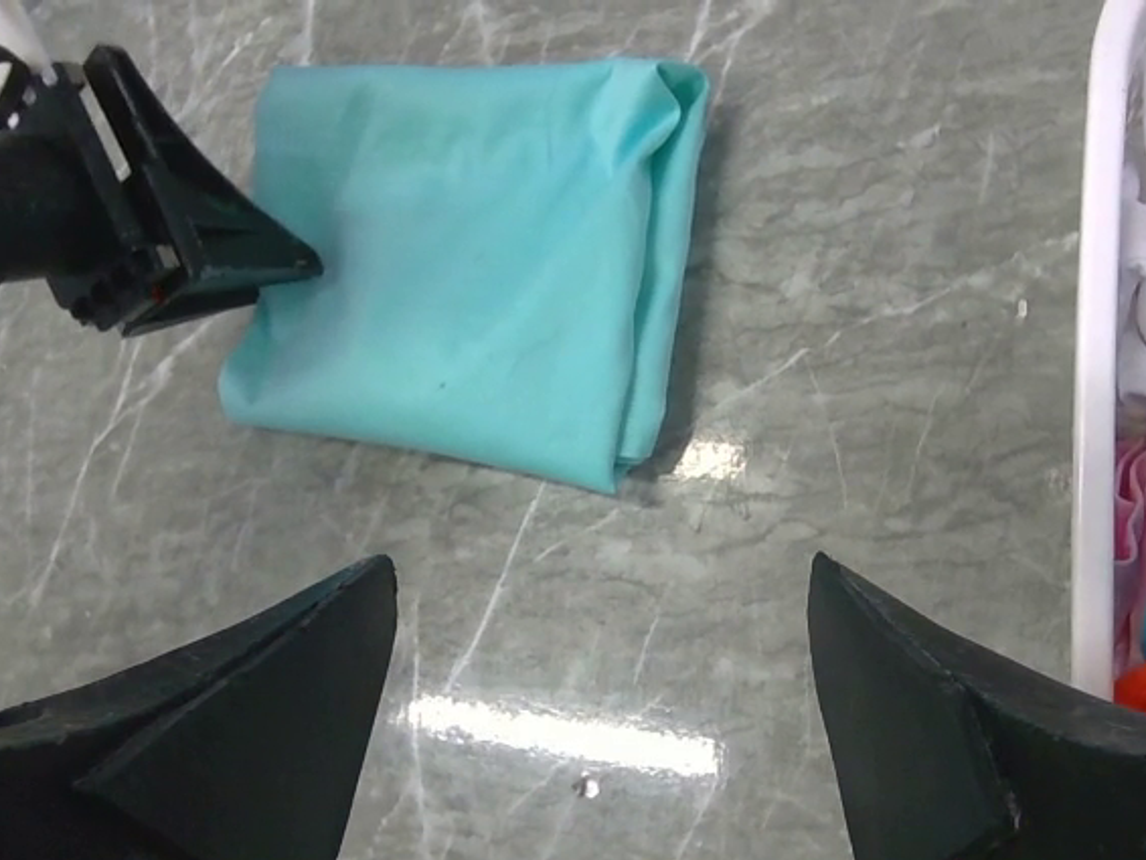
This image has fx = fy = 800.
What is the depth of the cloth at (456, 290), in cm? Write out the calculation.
True span ≈ 18.2 cm
Endpoints: (434, 451), (487, 68)
Span in the image = √((487 − 434)² + (451 − 68)²) = 387 px
Depth = focal length × true span ÷ span in the image = 800 × 18.2 ÷ 387 = 37.6 cm
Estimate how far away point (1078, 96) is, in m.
0.307
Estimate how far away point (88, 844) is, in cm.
6.5
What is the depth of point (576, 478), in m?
0.331
